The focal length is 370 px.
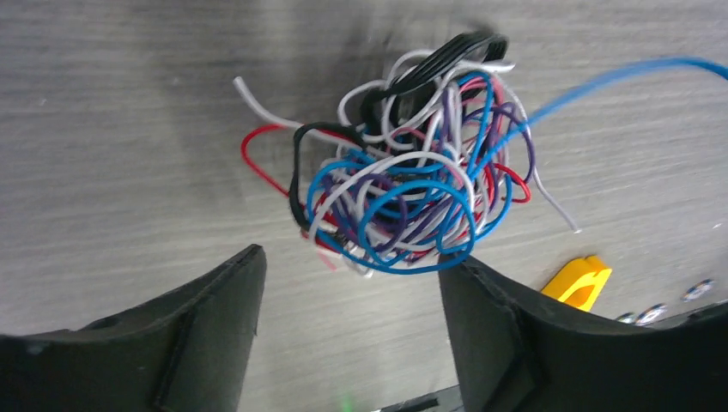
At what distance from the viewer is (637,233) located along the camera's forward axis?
12.20 inches

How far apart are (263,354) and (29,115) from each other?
187mm

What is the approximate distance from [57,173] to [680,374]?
175 millimetres

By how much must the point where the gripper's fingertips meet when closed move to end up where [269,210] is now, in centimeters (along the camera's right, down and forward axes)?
(-4.1, -1.7, 2.4)

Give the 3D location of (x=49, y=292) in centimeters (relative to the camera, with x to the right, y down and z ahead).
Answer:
(-14.0, 3.8, 16.3)

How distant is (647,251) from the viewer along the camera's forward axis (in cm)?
34.0

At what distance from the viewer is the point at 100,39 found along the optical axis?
111 millimetres

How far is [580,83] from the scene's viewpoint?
0.183 metres

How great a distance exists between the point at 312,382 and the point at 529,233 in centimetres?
20.2

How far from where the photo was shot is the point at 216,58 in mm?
125

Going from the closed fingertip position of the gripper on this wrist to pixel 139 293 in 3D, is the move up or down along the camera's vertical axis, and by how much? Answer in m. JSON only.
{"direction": "down", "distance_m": 0.024}

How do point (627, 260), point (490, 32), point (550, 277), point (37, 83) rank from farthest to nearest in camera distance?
point (627, 260), point (550, 277), point (490, 32), point (37, 83)

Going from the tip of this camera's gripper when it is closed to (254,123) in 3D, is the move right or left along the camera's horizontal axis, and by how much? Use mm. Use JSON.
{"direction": "left", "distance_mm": 39}

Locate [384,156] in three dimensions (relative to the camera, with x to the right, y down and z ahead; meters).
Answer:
(0.007, -0.019, 0.138)

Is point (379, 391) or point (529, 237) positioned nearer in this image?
point (529, 237)

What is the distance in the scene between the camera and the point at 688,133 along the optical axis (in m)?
0.240

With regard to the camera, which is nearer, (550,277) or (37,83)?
(37,83)

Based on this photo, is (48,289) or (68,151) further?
(48,289)

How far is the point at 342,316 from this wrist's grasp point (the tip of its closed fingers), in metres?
0.114

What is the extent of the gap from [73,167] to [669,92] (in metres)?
0.292

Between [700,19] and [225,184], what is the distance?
0.241 metres

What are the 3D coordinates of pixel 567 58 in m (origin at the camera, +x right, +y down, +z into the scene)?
(0.094, -0.069, 0.171)

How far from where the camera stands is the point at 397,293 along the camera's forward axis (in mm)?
252

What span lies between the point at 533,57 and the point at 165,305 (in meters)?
0.171

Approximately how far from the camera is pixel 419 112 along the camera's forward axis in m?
0.135

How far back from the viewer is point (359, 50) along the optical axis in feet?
0.454

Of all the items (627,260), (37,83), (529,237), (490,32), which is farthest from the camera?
(627,260)
